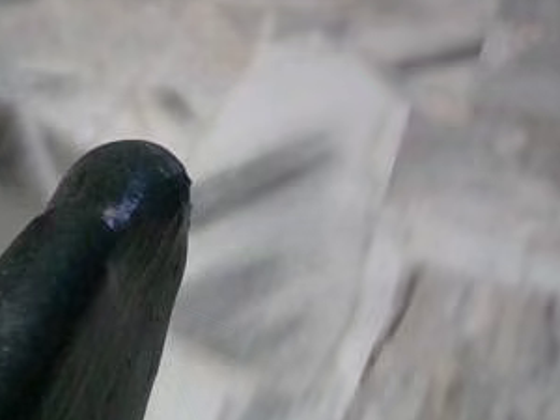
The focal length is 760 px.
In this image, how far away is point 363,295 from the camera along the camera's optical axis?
1012 millimetres

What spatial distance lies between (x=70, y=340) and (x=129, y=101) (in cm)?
127.9

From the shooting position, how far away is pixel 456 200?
1.133m

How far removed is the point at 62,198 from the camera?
9.0cm

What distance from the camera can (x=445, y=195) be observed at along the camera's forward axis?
1.143 m

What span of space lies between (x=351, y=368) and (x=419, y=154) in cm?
41.2

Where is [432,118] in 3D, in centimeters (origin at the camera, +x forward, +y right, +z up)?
(127.1, 25.7, 15.4)

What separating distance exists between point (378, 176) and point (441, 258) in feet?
0.599

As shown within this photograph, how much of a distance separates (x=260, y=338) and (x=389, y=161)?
37.9 centimetres

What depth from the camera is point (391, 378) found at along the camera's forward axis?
92.8 centimetres

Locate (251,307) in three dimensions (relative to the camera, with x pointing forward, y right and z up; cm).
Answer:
(100.4, -3.5, -12.3)

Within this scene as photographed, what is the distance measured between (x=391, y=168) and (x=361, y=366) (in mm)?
359

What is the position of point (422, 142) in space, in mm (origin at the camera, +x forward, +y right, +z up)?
(1228, 233, 109)

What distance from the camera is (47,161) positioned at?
1101 millimetres

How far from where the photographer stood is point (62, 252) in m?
0.076

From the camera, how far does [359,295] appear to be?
101.3 centimetres

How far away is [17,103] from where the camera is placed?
103.8cm
